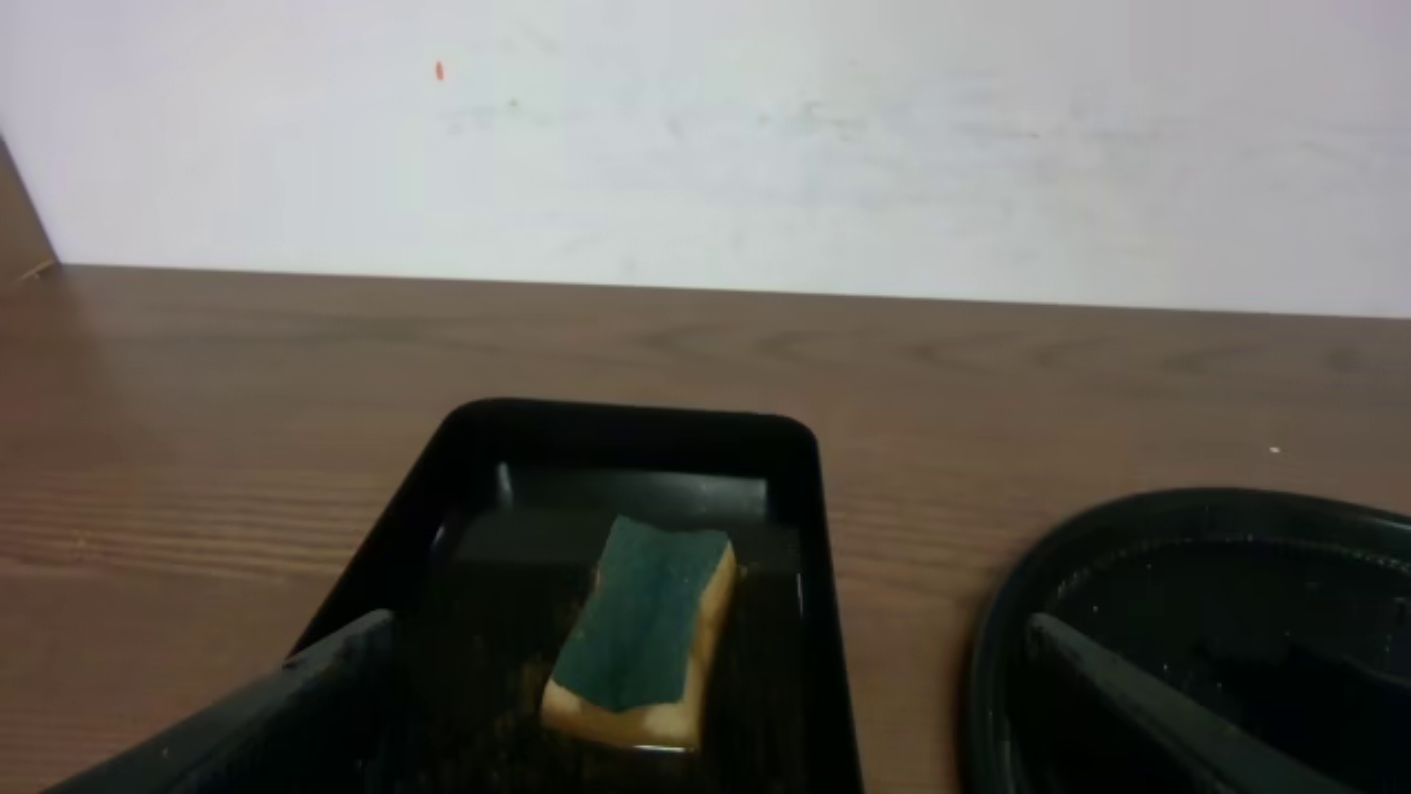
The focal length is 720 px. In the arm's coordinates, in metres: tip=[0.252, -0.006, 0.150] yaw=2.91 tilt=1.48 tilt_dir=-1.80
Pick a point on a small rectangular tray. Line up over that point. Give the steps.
Small rectangular tray: at (477, 554)
Going straight down, the gripper lands: below the image
Offset right in the image ~ -0.101 m
Offset up in the image ~ 0.179 m
Image right, in the arm's axes = (cos(yaw), sin(yaw)) = (cos(2.91), sin(2.91)) = (-0.973, 0.230)
Image up, in the arm's axes = (-sin(yaw), cos(yaw)) = (-0.230, -0.973)
Move = offset right * image right + offset up * image up = -0.101 * (-0.973, 0.230) + 0.179 * (-0.230, -0.973) = (0.057, -0.197) m
Goal = tip + move = (0.252, -0.006) + (0.057, -0.197) = (0.309, -0.203) m
Distance to move = sqrt(0.057**2 + (-0.197)**2) = 0.205 m
Lined up to begin with (within 0.02 m)? 0.205 >= 0.02, so no
